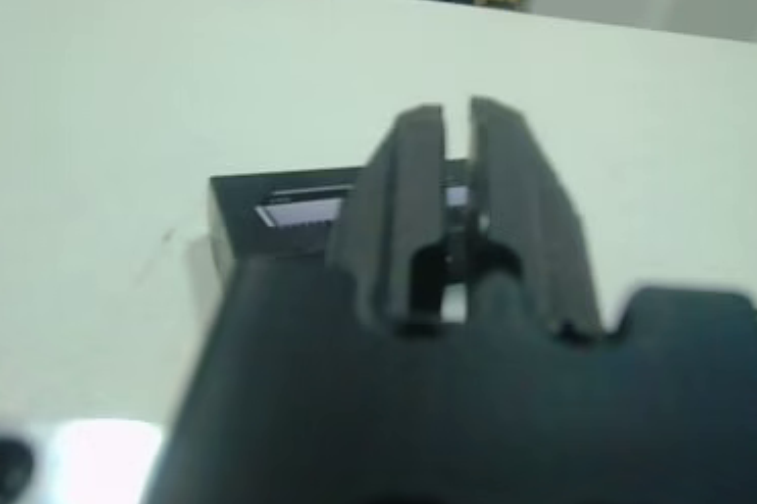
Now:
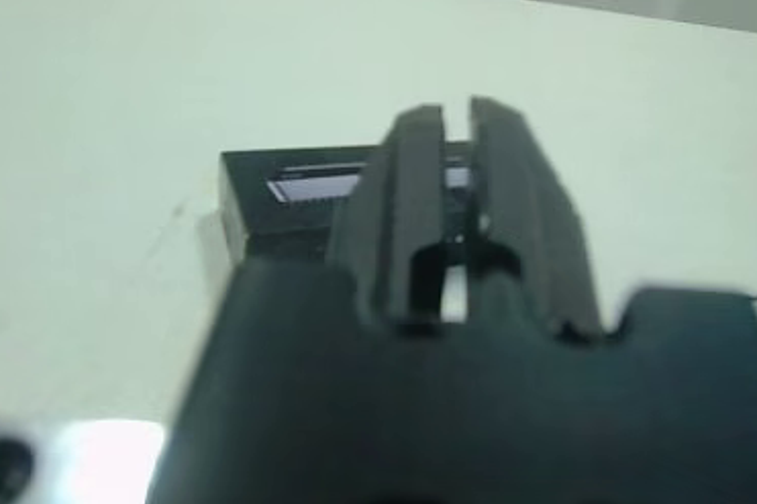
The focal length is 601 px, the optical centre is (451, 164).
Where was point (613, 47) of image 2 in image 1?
[601, 59]
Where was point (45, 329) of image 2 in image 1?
[34, 360]
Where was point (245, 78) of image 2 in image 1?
[235, 98]
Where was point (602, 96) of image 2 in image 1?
[591, 109]
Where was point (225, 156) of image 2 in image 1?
[214, 180]
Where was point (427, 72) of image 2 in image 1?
[416, 88]
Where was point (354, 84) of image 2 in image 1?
[343, 102]
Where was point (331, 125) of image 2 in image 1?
[321, 144]
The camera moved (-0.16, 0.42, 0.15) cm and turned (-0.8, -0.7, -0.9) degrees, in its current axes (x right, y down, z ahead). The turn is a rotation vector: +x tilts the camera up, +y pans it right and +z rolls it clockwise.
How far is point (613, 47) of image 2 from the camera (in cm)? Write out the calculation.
In image 1: (601, 59)
Lens distortion: small
With the camera's turn undone = (601, 59) rotated by (0.8, 0.7, 0.9) degrees = (611, 52)
Parallax in y = 52 - 47 = 5 px, too small to triangulate
Depth by eye: about 56.7 cm
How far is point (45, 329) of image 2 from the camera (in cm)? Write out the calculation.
In image 1: (34, 360)
Lens distortion: small
With the camera's turn undone = (34, 360) rotated by (0.8, 0.7, 0.9) degrees = (44, 343)
Parallax in y = 343 - 329 = 14 px
Pixels from centre = 343 - 164 = 179 px
Depth = (focal length * move down - pixels from centre * move ahead) / parallax = (601 * 0.42 - 179 * 0.15) / 14 = (252.42 - 26.85) / 14 = 225.57 / 14 = 16.1 cm
